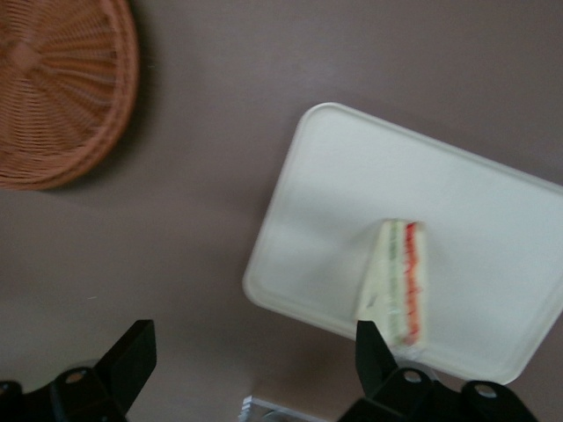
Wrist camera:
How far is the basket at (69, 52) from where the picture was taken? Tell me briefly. 380 mm, roughly.
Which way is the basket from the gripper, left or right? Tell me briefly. From what I can see, left.
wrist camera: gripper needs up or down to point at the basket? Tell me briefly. Shift up.
